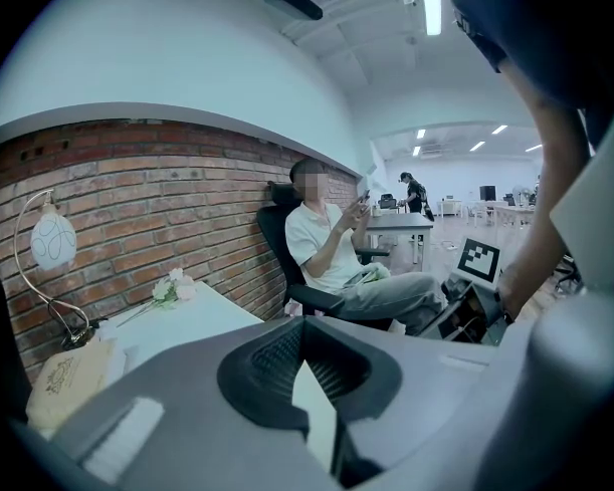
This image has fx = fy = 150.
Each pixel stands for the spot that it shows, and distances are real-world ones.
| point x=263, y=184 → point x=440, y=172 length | 6173 millimetres |
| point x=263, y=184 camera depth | 858 millimetres |
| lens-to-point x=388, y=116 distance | 1982 millimetres |
